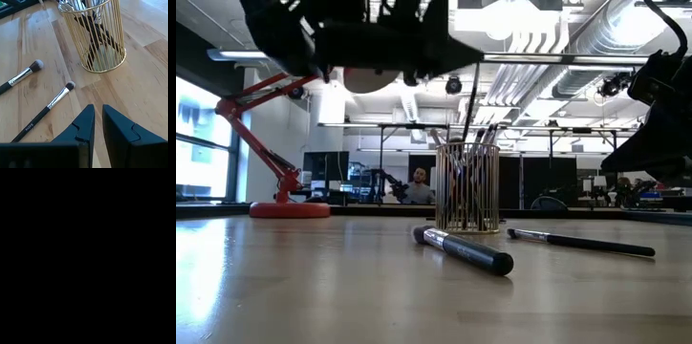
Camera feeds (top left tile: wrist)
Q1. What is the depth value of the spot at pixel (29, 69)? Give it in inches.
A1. 11.4 inches.

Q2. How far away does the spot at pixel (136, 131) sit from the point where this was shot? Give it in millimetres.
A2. Looks like 67 millimetres.

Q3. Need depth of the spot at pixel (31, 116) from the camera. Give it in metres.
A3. 0.225 metres, roughly.

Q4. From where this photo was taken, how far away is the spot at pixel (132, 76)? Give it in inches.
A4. The depth is 8.7 inches.

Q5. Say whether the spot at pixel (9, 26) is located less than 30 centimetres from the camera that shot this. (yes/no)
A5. no

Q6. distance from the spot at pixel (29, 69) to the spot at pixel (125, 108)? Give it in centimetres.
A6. Somewhere around 19.4 centimetres.

